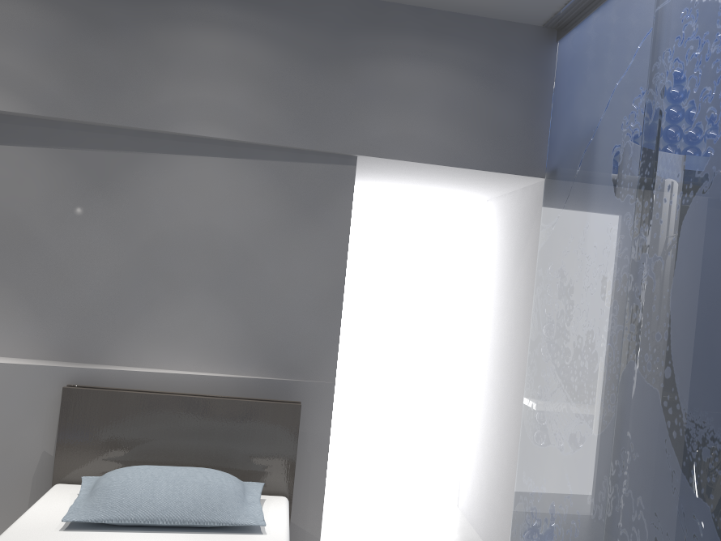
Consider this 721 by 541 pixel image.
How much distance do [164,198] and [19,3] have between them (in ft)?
3.41

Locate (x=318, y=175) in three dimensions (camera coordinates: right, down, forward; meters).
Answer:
(-0.20, -0.46, 3.46)

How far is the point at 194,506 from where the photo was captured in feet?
8.75

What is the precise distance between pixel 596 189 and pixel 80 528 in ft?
7.76

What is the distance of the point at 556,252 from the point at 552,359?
0.50 m

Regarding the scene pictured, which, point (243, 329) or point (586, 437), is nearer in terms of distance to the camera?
point (586, 437)

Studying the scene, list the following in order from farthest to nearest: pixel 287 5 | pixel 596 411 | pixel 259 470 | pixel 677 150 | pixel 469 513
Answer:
pixel 469 513, pixel 287 5, pixel 259 470, pixel 596 411, pixel 677 150

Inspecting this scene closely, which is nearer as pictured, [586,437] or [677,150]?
[677,150]

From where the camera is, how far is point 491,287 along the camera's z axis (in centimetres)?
436

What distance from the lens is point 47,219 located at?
3.33m

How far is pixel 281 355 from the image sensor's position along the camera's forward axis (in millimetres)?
3439

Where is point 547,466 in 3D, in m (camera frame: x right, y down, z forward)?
(0.83, 0.87, 3.15)

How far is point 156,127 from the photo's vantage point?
3323 millimetres

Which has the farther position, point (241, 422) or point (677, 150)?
point (241, 422)

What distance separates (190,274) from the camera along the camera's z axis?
134 inches

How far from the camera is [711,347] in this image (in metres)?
1.99

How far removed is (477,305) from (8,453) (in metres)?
2.79

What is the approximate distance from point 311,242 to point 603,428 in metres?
1.57

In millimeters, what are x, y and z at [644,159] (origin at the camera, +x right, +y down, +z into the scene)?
(995, -390, 2500)

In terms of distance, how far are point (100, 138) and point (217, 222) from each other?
0.65 m

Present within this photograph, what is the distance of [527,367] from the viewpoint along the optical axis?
11.6 feet

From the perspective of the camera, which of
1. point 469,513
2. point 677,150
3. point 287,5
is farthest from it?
point 469,513

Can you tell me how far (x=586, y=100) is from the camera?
3126 millimetres
